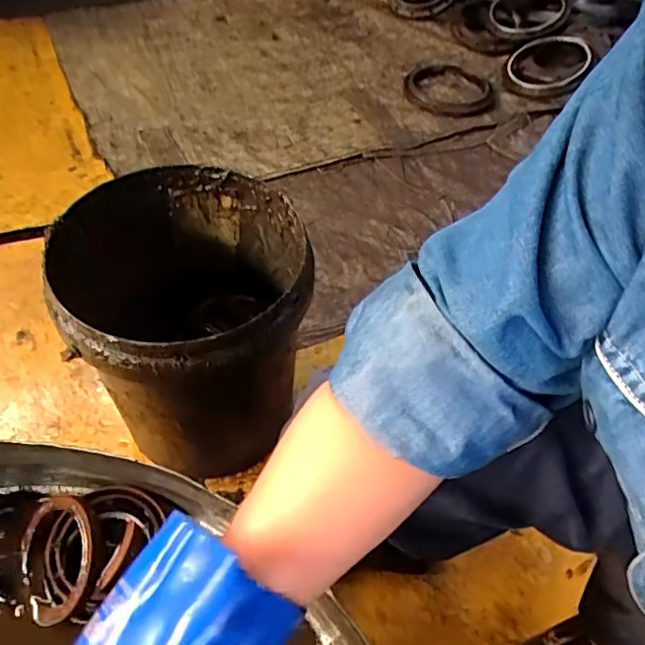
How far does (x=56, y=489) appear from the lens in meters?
0.458

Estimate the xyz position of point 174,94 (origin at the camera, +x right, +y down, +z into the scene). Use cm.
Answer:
(-29.3, -45.0, 108.8)

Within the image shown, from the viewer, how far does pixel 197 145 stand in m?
1.018

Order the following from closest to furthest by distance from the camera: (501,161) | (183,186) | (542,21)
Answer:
(183,186)
(501,161)
(542,21)

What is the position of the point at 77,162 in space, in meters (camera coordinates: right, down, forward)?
(-0.475, -0.311, 1.069)

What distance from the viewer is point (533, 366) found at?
260 millimetres

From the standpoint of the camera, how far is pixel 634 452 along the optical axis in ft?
0.773

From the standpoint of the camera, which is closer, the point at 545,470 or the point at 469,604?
the point at 545,470

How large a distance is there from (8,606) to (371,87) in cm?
112.5

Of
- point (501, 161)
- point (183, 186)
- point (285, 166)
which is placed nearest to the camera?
point (183, 186)

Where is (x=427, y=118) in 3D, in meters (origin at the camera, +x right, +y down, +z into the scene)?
(0.232, -0.450, 1.217)

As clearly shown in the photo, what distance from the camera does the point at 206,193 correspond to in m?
0.673

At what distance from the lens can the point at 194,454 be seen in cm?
70.6

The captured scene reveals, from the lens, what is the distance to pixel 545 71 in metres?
1.536

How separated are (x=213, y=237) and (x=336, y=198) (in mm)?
355

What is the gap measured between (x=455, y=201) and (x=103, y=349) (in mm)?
775

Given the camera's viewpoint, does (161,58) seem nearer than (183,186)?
No

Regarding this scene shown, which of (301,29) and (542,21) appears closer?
(301,29)

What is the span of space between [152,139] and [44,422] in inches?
22.24

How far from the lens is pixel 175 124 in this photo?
1.055m

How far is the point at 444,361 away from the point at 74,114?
3.850 ft

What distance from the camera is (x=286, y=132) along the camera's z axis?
106.3cm

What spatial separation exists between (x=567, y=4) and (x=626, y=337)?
1.767m
